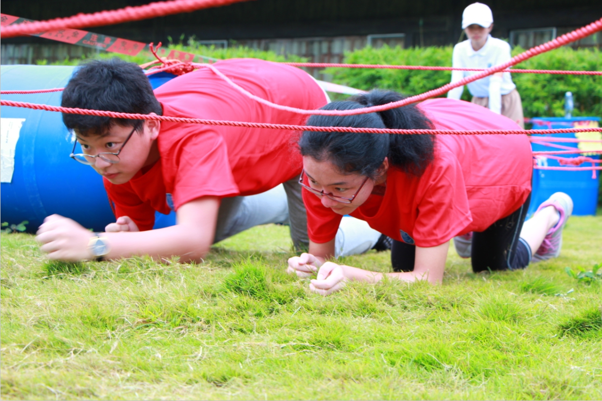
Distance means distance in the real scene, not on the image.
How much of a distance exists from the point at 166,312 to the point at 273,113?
4.07 feet

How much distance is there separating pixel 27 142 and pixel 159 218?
0.94 metres

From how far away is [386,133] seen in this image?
2.02 m

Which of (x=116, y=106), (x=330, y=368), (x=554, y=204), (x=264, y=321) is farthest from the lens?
(x=554, y=204)

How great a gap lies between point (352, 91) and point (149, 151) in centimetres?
368

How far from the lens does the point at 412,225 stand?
7.57 feet

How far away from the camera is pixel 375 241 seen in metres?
3.87

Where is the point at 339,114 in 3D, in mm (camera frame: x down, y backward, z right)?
(-268, -1800, 120)

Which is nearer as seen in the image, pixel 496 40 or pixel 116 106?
pixel 116 106

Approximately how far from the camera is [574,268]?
3.43 m

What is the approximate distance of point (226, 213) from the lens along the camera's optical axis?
132 inches

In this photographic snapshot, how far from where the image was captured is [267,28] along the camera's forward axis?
10516 millimetres

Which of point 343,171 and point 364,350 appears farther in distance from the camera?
point 343,171

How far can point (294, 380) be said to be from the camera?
4.84ft

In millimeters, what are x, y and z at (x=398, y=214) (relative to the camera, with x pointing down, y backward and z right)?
(59, -2377, 401)

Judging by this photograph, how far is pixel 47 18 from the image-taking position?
459 inches

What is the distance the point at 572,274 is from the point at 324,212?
4.20ft

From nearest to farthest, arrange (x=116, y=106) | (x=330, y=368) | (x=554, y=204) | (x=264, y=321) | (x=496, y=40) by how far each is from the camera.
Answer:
1. (x=330, y=368)
2. (x=264, y=321)
3. (x=116, y=106)
4. (x=554, y=204)
5. (x=496, y=40)

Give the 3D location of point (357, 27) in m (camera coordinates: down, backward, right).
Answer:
(-3.02, -10.09, 0.99)

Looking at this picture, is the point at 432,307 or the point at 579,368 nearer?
the point at 579,368

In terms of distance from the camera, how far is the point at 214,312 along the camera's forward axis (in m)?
1.87

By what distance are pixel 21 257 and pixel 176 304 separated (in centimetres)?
111

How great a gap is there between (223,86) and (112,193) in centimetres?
75
